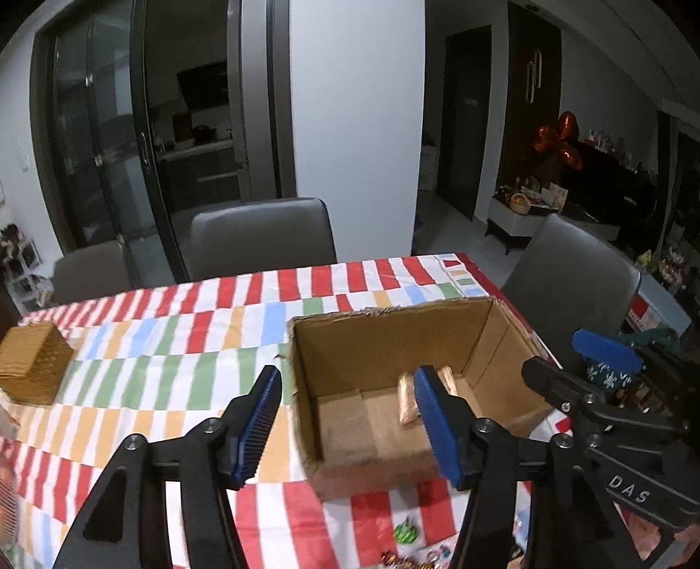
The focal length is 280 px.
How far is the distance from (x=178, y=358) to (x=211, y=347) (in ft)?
0.206

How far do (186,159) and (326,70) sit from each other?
246.7 cm

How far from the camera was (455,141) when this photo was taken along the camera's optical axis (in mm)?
2762

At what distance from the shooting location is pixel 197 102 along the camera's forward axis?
245.5cm

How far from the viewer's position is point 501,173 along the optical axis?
2.088 m

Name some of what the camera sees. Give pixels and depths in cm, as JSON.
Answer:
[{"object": "striped tablecloth", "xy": [167, 345], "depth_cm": 41.9}]

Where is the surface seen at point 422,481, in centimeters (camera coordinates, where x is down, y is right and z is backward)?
(21.2, 8.0, -24.6)

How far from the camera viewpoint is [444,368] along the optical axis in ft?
1.155

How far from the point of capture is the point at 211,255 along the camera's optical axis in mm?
655

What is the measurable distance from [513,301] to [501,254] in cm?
161.9

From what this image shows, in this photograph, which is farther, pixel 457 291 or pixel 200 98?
pixel 200 98

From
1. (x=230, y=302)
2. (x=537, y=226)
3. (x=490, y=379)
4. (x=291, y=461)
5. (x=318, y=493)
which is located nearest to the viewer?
(x=318, y=493)

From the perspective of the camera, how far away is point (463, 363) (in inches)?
14.09

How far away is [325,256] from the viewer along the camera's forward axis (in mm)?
709

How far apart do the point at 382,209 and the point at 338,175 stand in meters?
0.286

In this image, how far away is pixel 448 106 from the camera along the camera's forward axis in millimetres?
2690

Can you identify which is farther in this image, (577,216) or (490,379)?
(577,216)

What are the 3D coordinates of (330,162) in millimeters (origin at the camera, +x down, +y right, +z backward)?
(-550, -88, -1196)
